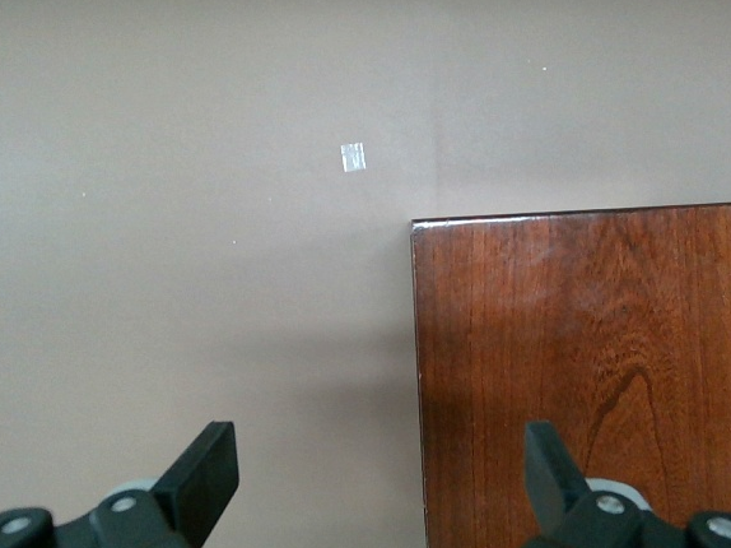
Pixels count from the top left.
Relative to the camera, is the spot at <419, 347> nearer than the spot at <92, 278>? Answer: yes
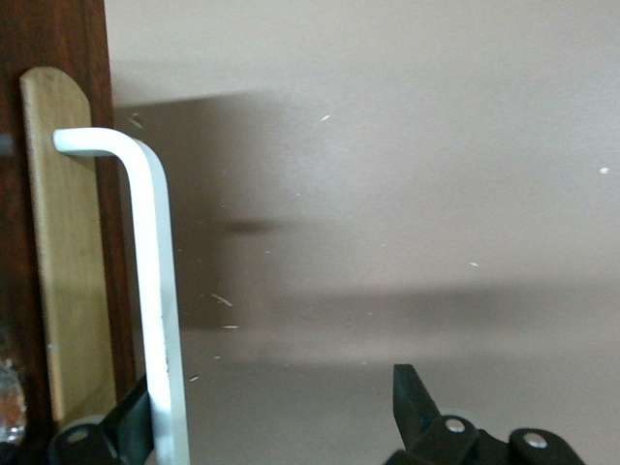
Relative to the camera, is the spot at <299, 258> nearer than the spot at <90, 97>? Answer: no
